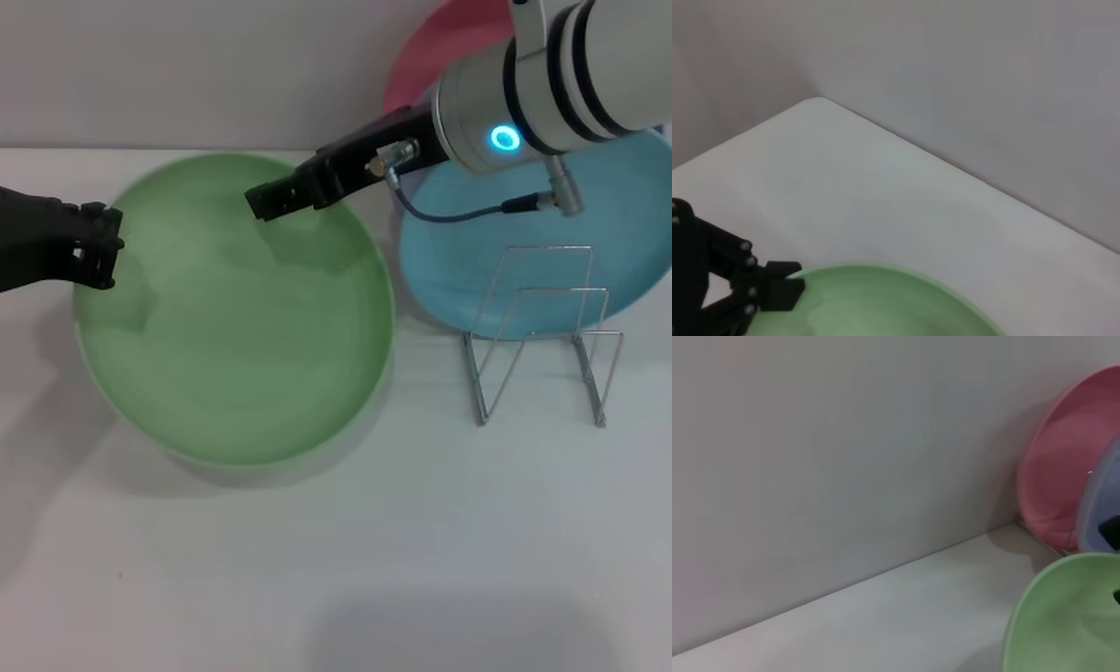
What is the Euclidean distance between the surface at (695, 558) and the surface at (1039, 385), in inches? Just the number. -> 14.8
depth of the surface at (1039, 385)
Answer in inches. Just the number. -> 17.8
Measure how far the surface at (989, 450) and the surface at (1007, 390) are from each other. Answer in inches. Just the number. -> 2.6
